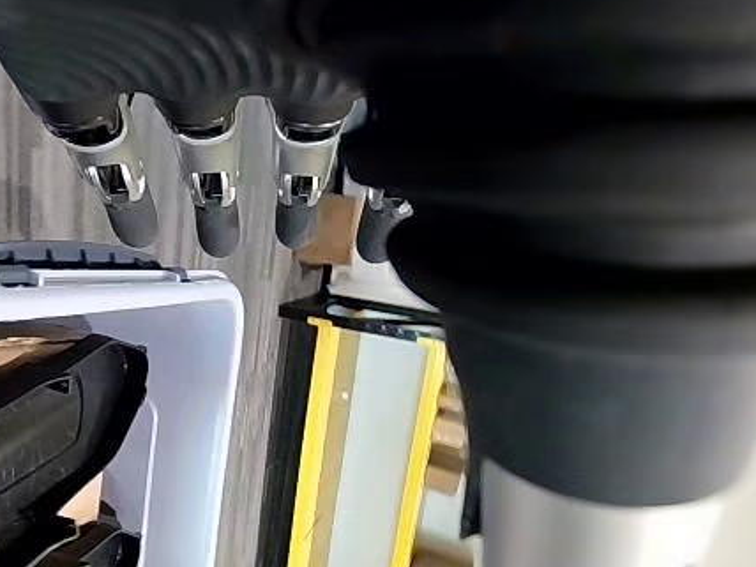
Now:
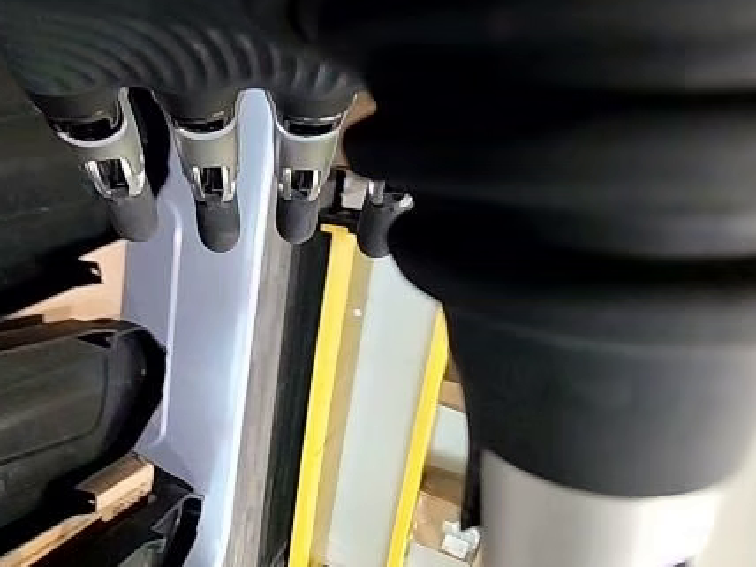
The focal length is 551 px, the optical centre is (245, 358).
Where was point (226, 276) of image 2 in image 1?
[200, 470]
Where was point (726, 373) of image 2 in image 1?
on the gripper
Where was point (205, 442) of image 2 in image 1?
out of view
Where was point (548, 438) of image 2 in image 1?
on the gripper
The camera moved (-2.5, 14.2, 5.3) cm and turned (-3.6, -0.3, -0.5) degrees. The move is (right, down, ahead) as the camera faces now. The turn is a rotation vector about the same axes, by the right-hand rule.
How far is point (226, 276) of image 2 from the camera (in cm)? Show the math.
Same point in image 1: (200, 470)
Lens distortion: small
Corrected for the turn = (200, 470) rotated by (3.6, 0.3, 0.5) degrees = (203, 434)
Disparity in y = 434 - 276 = 158 px
Pixels from centre = 434 - 358 = 76 px
Depth = (focal length * move down - pixels from centre * move ahead) / disparity = (551 * 14.2 - 76 * 5.3) / 158 = (7824.2 - 402.8) / 158 = 7421.4 / 158 = 47.0 cm
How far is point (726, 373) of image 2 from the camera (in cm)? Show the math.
Same point in image 1: it moves with the camera, so can't triangulate
Estimated depth ~ 4.9 cm
